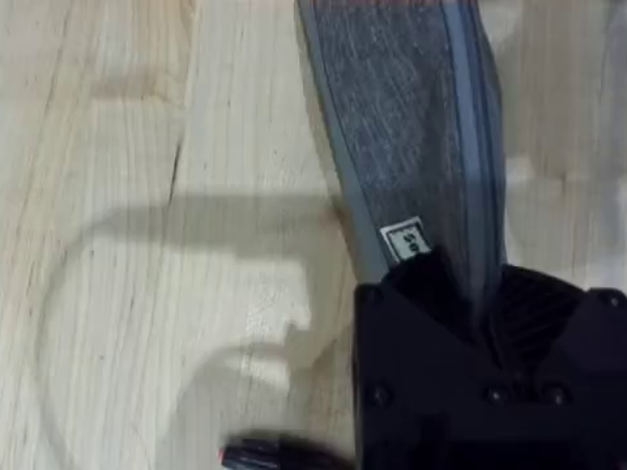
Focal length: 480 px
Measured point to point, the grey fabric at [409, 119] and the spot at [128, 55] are 15.9 cm apart.
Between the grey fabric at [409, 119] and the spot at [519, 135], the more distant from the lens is the spot at [519, 135].
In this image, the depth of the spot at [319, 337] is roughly 24.7 cm.
